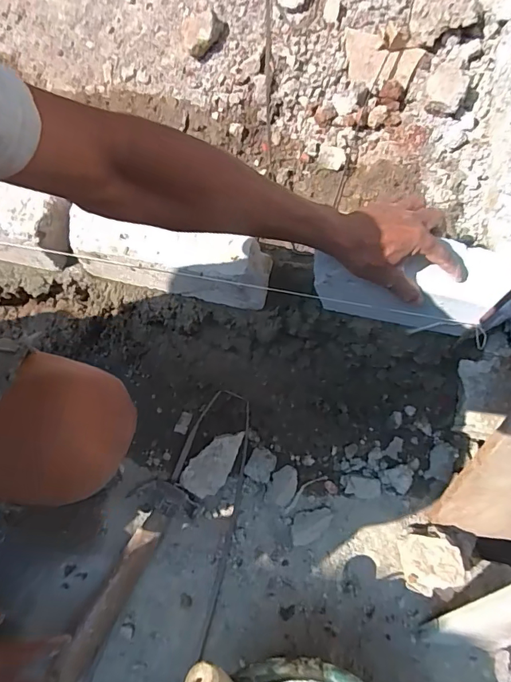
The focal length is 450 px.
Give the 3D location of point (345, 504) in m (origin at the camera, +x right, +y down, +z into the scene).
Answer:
(0.127, 0.230, 0.636)

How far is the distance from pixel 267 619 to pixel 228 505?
5.93 inches

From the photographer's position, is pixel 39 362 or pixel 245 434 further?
pixel 245 434

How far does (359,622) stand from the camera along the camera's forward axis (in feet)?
1.94

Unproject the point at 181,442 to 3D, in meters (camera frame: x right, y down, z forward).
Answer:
(-0.107, 0.146, 0.652)

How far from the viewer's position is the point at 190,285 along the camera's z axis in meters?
0.59

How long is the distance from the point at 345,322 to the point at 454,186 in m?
0.28

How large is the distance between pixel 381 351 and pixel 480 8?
0.58 m

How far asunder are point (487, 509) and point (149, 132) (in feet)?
1.94

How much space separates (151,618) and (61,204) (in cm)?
54.0

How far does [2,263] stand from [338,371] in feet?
1.63

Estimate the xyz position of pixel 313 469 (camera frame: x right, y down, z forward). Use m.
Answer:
(0.083, 0.183, 0.643)

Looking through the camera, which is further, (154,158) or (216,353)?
(216,353)

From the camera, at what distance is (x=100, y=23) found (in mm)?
761

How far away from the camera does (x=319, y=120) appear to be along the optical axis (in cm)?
75.4

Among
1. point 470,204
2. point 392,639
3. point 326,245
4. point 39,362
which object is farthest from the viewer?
point 470,204

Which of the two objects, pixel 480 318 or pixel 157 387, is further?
pixel 157 387

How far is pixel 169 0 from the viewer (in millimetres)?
767

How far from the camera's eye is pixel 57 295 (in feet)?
2.18

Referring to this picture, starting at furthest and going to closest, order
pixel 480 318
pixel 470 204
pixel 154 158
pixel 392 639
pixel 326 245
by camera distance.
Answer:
pixel 470 204 → pixel 392 639 → pixel 480 318 → pixel 326 245 → pixel 154 158

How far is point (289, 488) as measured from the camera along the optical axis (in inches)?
24.30

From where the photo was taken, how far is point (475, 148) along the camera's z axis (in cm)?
70.4

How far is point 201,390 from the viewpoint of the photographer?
66.7 centimetres
